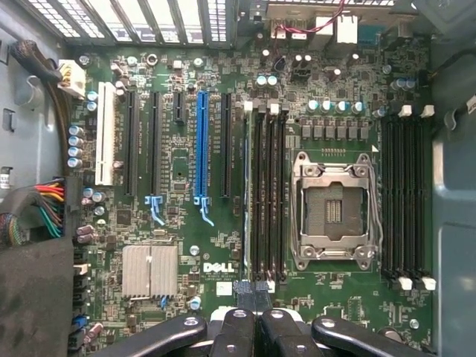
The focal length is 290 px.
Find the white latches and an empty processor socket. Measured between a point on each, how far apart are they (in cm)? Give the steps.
White latches: at (274, 108), depth ~ 24.3 cm
Empty processor socket: at (334, 213), depth ~ 25.9 cm
Difference in the image plane ~ 10.5 cm
Depth difference = 25.9 - 24.3 = 1.6 cm
Distance = sqrt(difference in the image plane**2 + depth difference**2) = sqrt(10.5**2 + 1.6**2) = 10.6 cm
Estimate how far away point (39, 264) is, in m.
0.19
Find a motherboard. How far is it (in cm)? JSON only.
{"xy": [186, 260], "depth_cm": 25.6}
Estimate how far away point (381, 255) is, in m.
0.26
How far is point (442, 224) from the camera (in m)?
0.25
